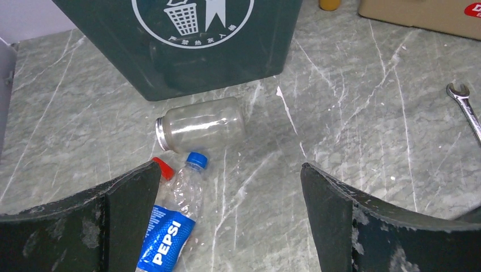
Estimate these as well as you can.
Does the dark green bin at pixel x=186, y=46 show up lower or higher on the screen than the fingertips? higher
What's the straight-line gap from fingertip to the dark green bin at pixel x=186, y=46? 23.0 cm
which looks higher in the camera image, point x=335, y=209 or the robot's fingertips the robot's fingertips
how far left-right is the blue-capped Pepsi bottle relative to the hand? 8.5 cm left
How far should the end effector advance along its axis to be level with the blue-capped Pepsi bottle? 5.6 cm
